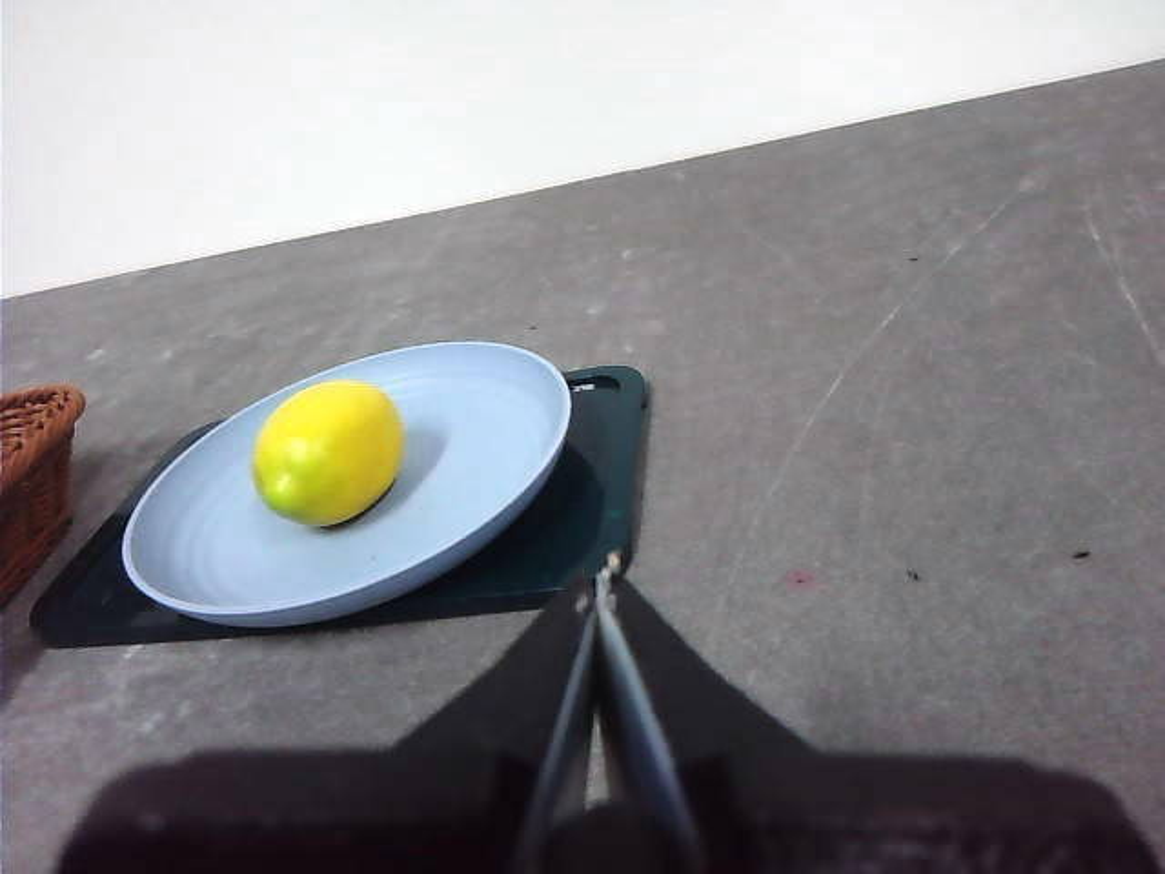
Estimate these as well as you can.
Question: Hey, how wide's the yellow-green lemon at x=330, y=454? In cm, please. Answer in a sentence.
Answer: It measures about 6.1 centimeters.

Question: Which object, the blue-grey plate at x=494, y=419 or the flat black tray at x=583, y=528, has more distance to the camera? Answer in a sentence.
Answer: It's the blue-grey plate.

